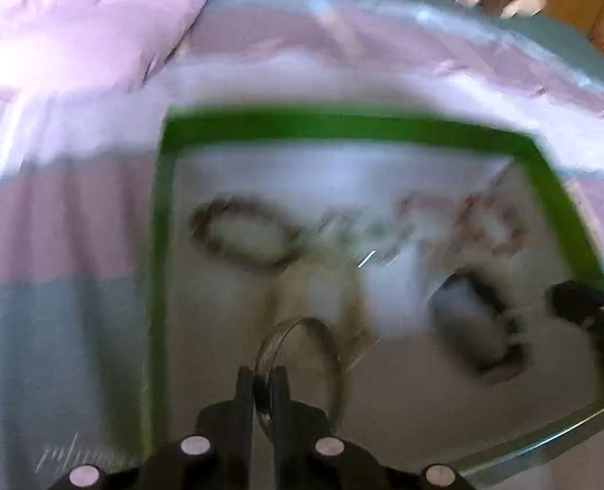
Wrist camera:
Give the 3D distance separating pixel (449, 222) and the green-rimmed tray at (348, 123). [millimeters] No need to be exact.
110 millimetres
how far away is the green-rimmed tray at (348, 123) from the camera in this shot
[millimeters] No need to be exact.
216 millimetres
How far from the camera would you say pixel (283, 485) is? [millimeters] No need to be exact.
62 millimetres
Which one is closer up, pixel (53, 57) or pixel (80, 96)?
Pixel (53, 57)
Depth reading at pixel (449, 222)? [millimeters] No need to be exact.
259 millimetres
